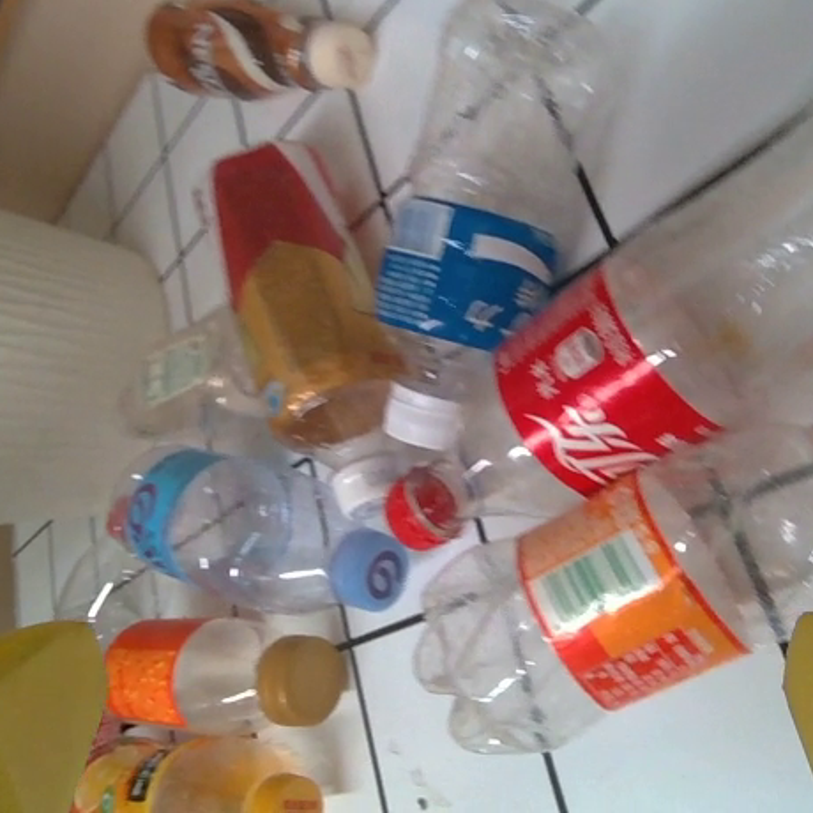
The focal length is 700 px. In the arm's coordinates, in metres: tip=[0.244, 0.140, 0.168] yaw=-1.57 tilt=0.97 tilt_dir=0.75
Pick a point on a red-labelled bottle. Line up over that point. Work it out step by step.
Red-labelled bottle: pixel (605, 398)
Where the gripper would land: (808, 583)
Error right in the image ≈ -0.032 m
Error up in the image ≈ 0.051 m
Image right, in the arm's axes = (cos(yaw), sin(yaw)) = (cos(-1.57), sin(-1.57)) = (0.001, -1.000)
Image up, in the arm's axes = (-sin(yaw), cos(yaw)) = (1.000, 0.001)
Move = error right × image right + error up × image up = -0.032 × (0.001, -1.000) + 0.051 × (1.000, 0.001) = (0.051, 0.032) m
Target = tip + move = (0.244, 0.140) + (0.051, 0.032) = (0.295, 0.172) m
Distance to move = √(0.051² + 0.032²) = 0.060 m
Lined up to begin with (within 0.02 m)? 0.060 ≥ 0.02, so no
